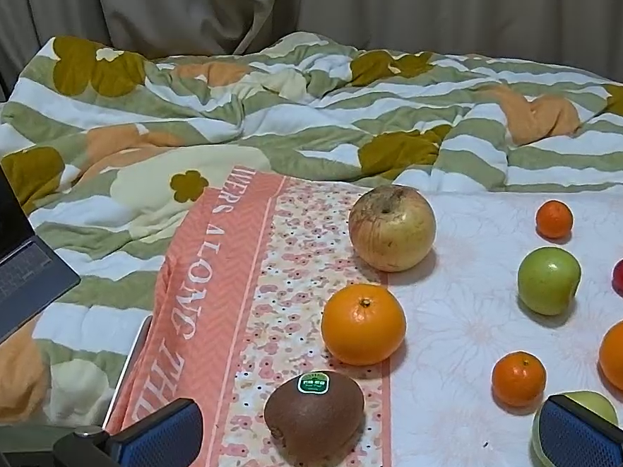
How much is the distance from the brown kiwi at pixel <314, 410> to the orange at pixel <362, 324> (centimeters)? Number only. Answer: 7.2
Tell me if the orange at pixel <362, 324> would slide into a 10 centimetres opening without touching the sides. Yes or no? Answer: Yes.
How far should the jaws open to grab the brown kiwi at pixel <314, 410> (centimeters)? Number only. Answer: 6.1
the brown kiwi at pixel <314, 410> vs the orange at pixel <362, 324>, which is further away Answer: orange
